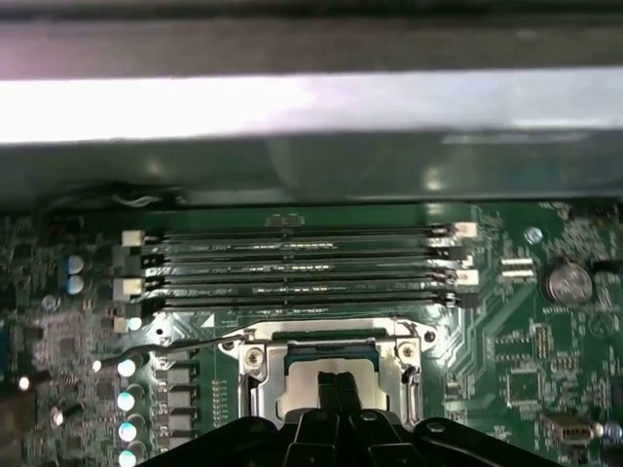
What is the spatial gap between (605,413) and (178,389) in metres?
0.202

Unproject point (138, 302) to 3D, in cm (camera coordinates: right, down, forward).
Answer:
(-7.3, 2.7, 16.1)

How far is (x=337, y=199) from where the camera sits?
18.1 centimetres

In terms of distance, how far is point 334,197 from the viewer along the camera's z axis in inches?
6.89

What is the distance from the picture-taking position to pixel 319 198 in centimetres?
17.9

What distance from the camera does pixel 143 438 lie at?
0.580 feet

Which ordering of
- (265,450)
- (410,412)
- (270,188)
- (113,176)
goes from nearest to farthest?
(265,450) → (113,176) → (270,188) → (410,412)

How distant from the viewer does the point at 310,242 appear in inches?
7.07

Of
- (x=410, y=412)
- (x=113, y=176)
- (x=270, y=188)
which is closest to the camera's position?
(x=113, y=176)

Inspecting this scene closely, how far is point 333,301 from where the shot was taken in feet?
0.587

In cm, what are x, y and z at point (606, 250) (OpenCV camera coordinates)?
(14.4, 0.6, 18.5)

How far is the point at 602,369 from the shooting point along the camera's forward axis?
0.603 feet

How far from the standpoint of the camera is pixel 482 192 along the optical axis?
0.168 m

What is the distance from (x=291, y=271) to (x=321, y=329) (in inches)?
1.19

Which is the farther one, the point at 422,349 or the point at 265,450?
the point at 422,349

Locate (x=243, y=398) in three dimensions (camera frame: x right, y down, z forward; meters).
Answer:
(-0.031, 0.073, 0.174)

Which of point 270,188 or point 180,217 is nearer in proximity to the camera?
point 270,188

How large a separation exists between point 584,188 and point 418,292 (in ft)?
0.280

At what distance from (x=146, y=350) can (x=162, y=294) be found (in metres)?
0.028

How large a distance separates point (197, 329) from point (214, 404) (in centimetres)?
3.6

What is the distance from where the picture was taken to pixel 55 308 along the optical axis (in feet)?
0.582

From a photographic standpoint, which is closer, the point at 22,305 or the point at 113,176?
the point at 113,176

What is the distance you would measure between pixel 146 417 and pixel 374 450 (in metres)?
0.131
